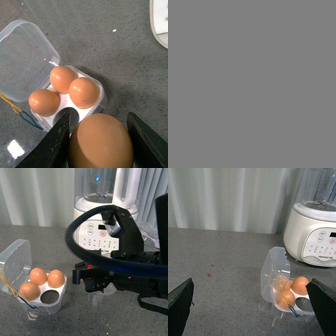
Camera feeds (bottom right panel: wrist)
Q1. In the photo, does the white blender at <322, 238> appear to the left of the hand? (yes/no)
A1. No.

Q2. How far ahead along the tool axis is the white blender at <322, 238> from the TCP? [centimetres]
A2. Approximately 29.6 cm.

